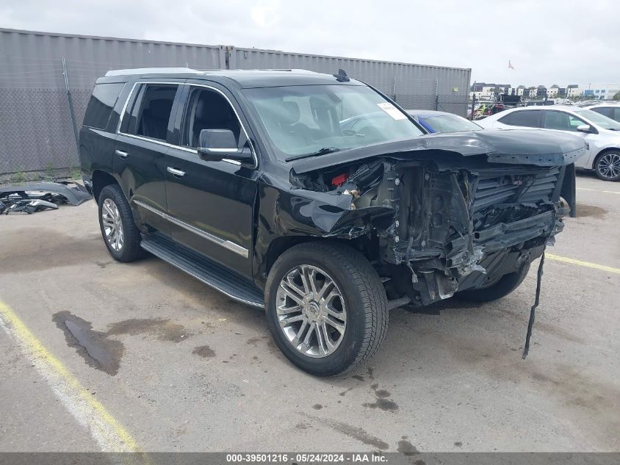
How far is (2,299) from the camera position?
16.1 feet

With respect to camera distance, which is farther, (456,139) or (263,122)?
(263,122)

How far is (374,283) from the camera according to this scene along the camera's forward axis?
319cm

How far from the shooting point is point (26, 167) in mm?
11880

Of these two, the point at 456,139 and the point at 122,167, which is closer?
the point at 456,139

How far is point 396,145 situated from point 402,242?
1.95 feet

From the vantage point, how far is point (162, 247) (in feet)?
16.7

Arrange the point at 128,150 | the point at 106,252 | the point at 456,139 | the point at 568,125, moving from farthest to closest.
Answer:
the point at 568,125
the point at 106,252
the point at 128,150
the point at 456,139

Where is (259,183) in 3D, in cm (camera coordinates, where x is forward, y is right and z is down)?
(361, -35, -34)

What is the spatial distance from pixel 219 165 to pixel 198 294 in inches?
59.1

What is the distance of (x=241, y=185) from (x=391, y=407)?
5.96ft

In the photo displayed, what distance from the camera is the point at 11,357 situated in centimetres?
378

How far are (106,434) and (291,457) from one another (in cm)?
106

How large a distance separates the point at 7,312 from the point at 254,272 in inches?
93.7

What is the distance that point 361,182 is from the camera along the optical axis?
3.18m

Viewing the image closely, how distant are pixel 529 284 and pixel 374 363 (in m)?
2.34

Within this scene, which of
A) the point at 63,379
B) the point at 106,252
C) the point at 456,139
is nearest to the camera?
the point at 456,139

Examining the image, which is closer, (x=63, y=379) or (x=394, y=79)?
(x=63, y=379)

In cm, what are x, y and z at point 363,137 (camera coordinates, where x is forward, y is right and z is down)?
(417, 42, -76)

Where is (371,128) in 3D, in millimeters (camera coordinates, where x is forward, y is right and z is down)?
(4304, 505, -852)

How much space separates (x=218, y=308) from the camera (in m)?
4.63

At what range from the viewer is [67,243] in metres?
6.71

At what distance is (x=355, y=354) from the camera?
3224mm
